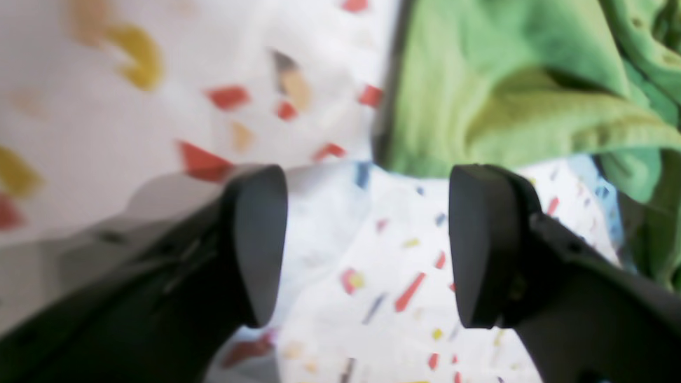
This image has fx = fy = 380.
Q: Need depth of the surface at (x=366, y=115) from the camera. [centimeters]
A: 12.7 cm
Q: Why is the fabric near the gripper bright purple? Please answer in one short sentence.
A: The fabric is green, not purple.
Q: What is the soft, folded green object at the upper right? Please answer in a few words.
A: A piece of green cloth
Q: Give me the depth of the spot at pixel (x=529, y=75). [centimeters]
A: 16.4 cm
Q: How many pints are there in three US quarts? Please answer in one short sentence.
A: There are six pints in three US quarts.
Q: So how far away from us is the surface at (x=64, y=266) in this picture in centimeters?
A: 9.3 cm
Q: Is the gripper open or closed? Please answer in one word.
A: Open
